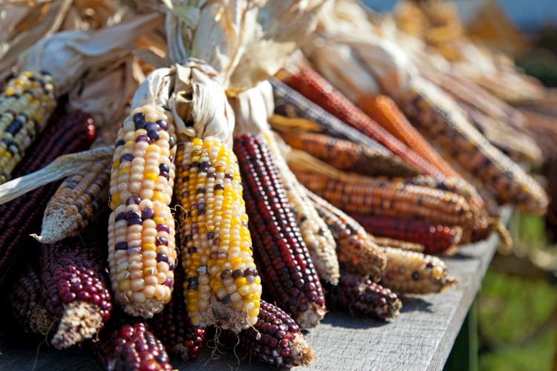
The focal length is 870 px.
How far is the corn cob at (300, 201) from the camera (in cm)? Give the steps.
Opposite edges: (274, 133), (337, 284)
True span ≈ 11.0 cm
Span in the image = sqrt((337 - 274)^2 + (284 - 133)^2) = 164 px
Distance from the camera = focal length * true span / span in the image = 870 * 11.0 / 164 = 58.4 cm
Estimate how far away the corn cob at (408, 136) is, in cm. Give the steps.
Opposite edges: (362, 96), (460, 176)
True span ≈ 12.7 cm
Span in the image = sqrt((460 - 362)^2 + (176 - 96)^2) = 127 px
Distance from the camera = focal length * true span / span in the image = 870 * 12.7 / 127 = 87.0 cm
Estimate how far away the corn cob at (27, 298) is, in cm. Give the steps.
Opposite edges: (25, 262), (45, 336)
True span ≈ 4.5 cm
Span in the image = sqrt((45 - 25)^2 + (336 - 262)^2) = 77 px
Distance from the camera = focal length * true span / span in the image = 870 * 4.5 / 77 = 50.8 cm
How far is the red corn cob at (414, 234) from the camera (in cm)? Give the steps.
Opposite edges: (352, 216), (461, 236)
True span ≈ 8.8 cm
Span in the image = sqrt((461 - 352)^2 + (236 - 216)^2) = 111 px
Distance from the camera = focal length * true span / span in the image = 870 * 8.8 / 111 = 69.0 cm
